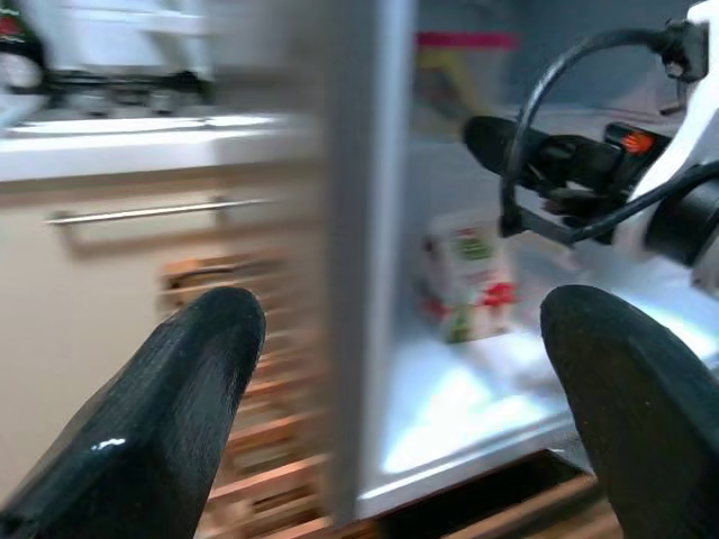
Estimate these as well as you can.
1. How far into the scene is the spot at pixel <352, 45>, counting from the camera? Reply in plain English.
I'd estimate 16.5 cm.
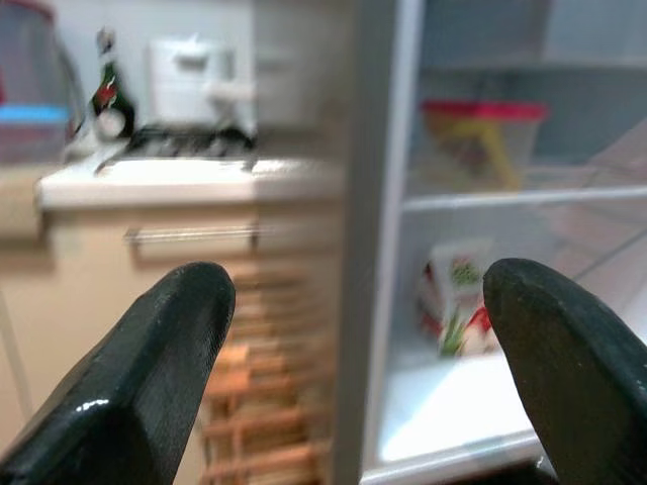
2. How far into the scene is the spot at pixel <453, 444>, counting from the camera? Reply in plain English.
I'd estimate 32.8 cm.
